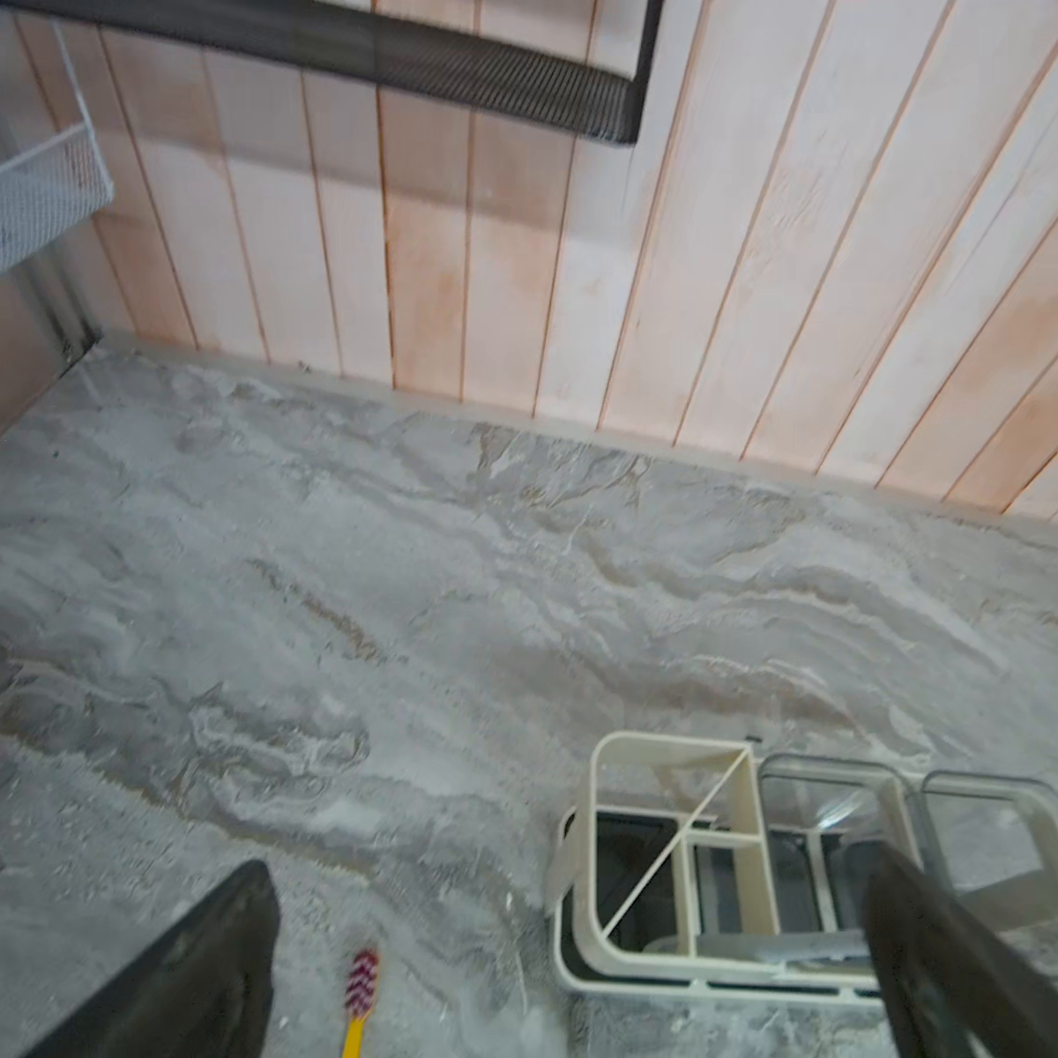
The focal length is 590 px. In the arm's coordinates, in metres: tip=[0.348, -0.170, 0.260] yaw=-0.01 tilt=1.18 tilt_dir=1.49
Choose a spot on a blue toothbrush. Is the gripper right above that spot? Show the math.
Blue toothbrush: at (771, 949)
Where the gripper would land: (482, 1014)
Offset right in the image ≈ 0.099 m
Offset up in the image ≈ 0.011 m
Image right, in the arm's axes = (cos(yaw), sin(yaw)) = (cos(-0.01), sin(-0.01)) = (1.000, -0.010)
Image up, in the arm's axes = (-sin(yaw), cos(yaw)) = (0.010, 1.000)
Move = offset right × image right + offset up × image up = 0.099 × (1.000, -0.010) + 0.011 × (0.010, 1.000) = (0.099, 0.010) m
Goal = tip + move = (0.348, -0.170) + (0.099, 0.010) = (0.447, -0.160) m
Length of the move = √(0.099² + 0.010²) = 0.100 m
Lined up (within 0.02 m)? 0.100 ≥ 0.02, so no
